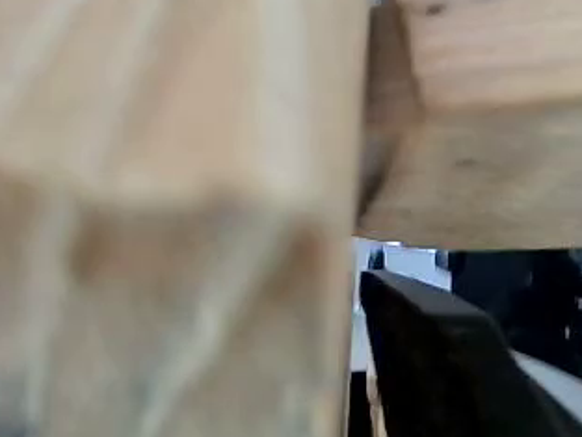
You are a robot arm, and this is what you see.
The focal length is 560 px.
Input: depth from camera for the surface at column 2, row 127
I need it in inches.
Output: 2.1 inches.
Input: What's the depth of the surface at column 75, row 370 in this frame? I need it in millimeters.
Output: 55 millimeters.
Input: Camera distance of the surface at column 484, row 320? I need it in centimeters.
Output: 7.2 centimeters.
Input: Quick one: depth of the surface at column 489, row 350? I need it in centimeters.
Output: 6.9 centimeters.
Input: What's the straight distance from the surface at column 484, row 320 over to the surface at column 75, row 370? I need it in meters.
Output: 0.049 meters.
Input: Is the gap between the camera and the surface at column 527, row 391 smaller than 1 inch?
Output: No.
